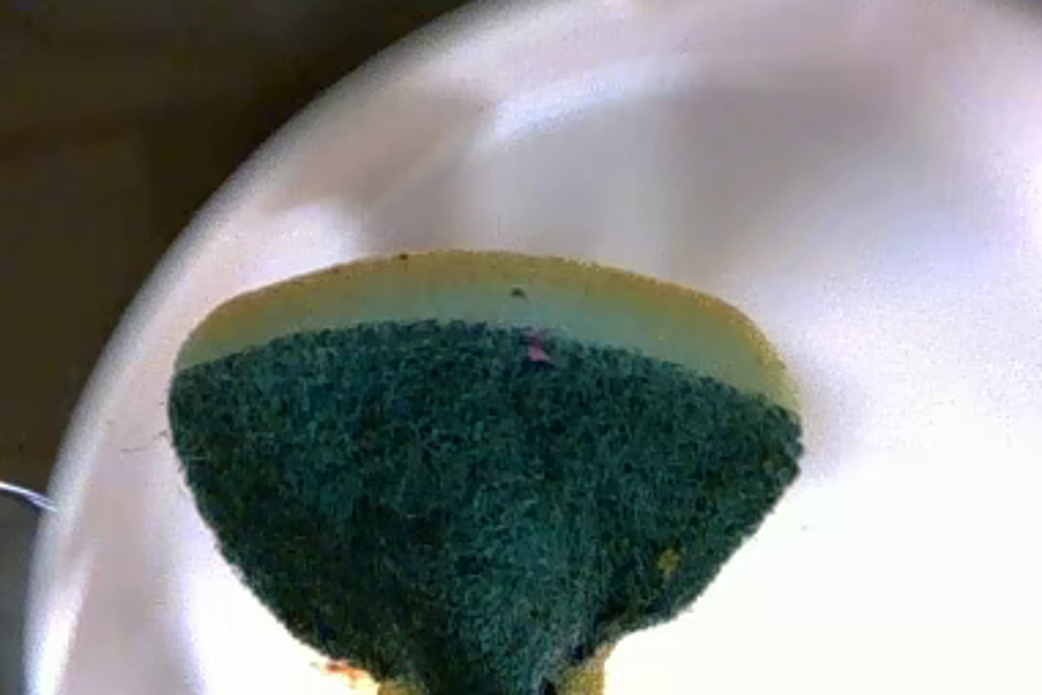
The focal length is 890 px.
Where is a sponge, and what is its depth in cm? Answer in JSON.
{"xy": [485, 428], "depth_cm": 7.9}
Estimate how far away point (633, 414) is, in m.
0.08
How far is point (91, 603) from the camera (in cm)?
12.4
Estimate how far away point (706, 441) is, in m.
0.09
